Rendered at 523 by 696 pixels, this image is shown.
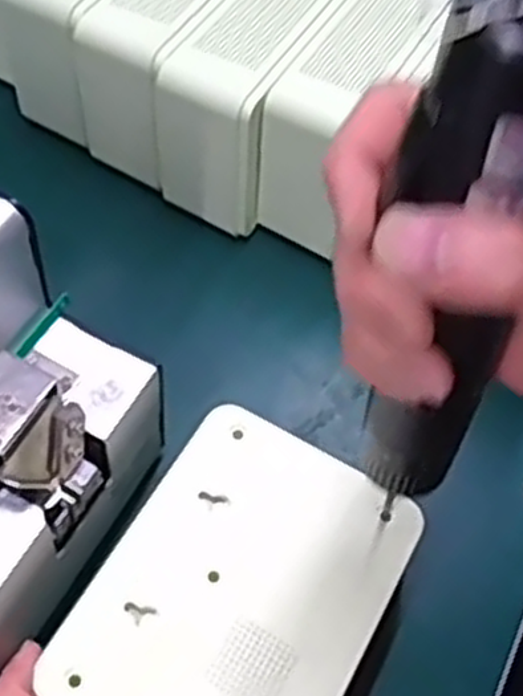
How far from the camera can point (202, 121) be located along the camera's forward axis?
18.12 inches

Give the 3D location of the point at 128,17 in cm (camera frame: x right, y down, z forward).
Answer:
(-6.8, -16.8, 46.7)

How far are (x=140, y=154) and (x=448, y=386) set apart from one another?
303 mm

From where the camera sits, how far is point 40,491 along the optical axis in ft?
1.18

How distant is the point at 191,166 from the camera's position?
493 millimetres

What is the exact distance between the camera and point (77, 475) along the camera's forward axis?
1.221 ft

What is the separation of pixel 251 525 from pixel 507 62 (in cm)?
24.2

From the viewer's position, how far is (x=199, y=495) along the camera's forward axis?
39.2 centimetres

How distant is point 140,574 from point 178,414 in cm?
16.5

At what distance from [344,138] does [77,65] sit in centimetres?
28.7

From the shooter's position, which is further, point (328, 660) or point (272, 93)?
point (272, 93)

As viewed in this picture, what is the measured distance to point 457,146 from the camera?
0.21 m

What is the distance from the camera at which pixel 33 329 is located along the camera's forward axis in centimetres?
39.3

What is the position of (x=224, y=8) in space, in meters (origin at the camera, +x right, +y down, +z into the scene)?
(-0.019, -0.176, 0.474)

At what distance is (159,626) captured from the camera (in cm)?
36.5

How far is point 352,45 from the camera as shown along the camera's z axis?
1.546 ft

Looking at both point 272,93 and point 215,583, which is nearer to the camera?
point 215,583

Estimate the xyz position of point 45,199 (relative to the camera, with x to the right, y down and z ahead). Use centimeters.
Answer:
(-12.9, -9.0, 56.1)

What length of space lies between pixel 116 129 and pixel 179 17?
0.07 meters

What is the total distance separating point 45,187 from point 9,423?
249 mm

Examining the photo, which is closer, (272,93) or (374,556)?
(374,556)
